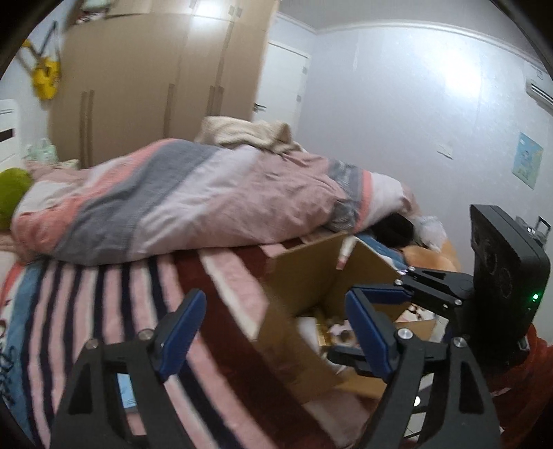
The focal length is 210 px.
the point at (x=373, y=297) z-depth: 7.1 inches
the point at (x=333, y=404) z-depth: 9.3 inches
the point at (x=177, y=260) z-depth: 17.9 inches
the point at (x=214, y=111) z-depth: 69.1 inches
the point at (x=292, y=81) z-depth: 97.0 inches
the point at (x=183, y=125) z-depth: 65.6 inches
